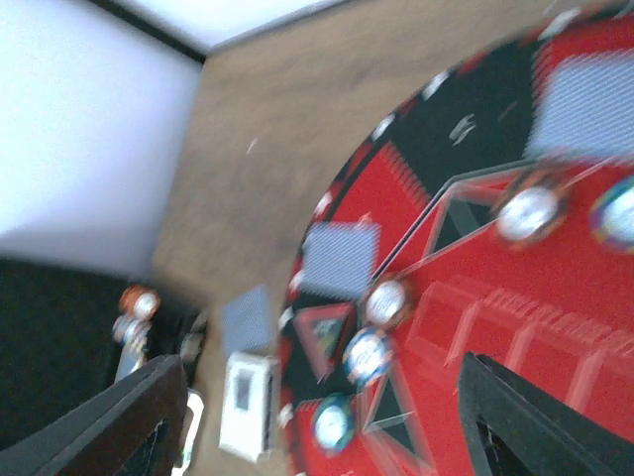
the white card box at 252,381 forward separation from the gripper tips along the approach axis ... 9 in
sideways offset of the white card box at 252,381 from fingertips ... Left 3 in
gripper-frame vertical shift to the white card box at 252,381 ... Down 9 in
